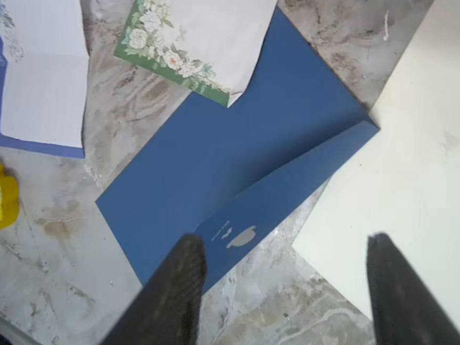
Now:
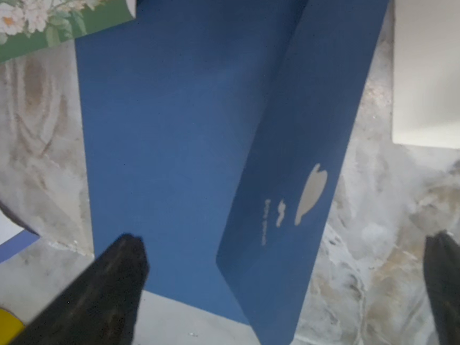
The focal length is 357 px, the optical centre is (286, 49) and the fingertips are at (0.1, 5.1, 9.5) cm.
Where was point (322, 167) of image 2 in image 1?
[255, 230]
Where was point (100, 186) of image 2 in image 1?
[143, 159]
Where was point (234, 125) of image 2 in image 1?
[226, 181]
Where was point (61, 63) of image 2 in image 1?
[177, 93]
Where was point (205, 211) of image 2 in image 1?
[182, 212]
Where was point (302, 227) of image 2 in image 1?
[227, 252]
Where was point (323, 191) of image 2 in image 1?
[248, 243]
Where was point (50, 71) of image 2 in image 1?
[169, 92]
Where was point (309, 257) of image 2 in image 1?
[215, 277]
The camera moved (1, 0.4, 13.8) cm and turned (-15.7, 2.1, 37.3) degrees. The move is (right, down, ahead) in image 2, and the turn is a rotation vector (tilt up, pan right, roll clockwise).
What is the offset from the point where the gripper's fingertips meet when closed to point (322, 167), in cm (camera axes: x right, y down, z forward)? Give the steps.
Same point in image 1: (255, 230)
Lens distortion: small, but non-square pixels can throw off triangulation
Depth by eye ≈ 12.2 cm
Right of the camera ≈ 1.2 cm
Down from the camera ≈ 3.8 cm
Offset = (right, down, depth) - fingertips = (1.2, 3.8, 12.2) - (0.1, 5.1, 9.5) = (1.1, -1.3, 2.7) cm
Would the fingertips close on that exact spot? no
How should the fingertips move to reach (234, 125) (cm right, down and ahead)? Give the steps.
Same point in image 1: (226, 181)
Lens distortion: small, but non-square pixels can throw off triangulation
Depth by eye ≈ 13.9 cm
Right of the camera ≈ -2.0 cm
Down from the camera ≈ 2.8 cm
Offset = (right, down, depth) - fingertips = (-2.0, 2.8, 13.9) - (0.1, 5.1, 9.5) = (-2.1, -2.3, 4.4) cm
Would the fingertips close on that exact spot? no
